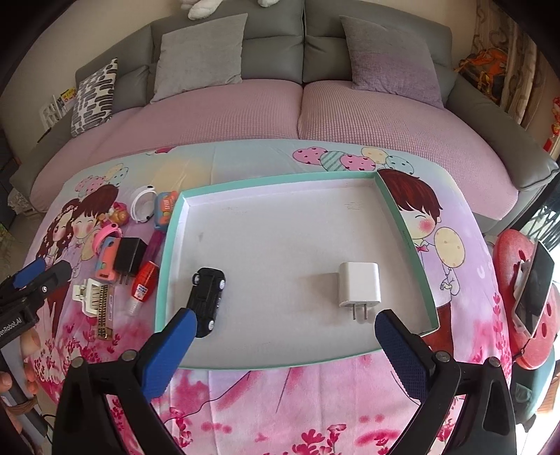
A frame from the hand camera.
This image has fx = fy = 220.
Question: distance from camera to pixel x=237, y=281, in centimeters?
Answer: 24 cm

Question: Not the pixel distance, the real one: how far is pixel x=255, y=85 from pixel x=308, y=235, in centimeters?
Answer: 69 cm

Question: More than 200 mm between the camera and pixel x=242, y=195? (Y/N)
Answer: Y

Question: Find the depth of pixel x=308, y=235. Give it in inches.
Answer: 10 in

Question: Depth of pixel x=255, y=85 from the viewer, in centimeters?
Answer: 62 cm

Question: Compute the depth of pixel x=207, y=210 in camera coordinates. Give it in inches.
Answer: 12 in

